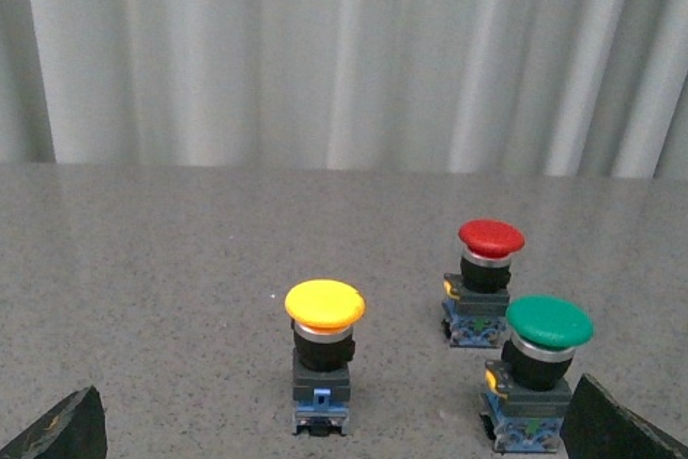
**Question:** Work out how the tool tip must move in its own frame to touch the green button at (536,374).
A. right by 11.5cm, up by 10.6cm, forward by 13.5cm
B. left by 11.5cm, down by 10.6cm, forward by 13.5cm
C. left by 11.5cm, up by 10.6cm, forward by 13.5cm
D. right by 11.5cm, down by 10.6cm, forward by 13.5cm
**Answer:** D

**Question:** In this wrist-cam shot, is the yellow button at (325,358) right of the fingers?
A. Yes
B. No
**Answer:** A

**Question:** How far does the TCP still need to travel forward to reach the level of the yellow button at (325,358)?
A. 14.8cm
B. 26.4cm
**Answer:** A

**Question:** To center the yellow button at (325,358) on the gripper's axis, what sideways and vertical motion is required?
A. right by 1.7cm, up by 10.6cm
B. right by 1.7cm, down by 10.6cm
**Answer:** B

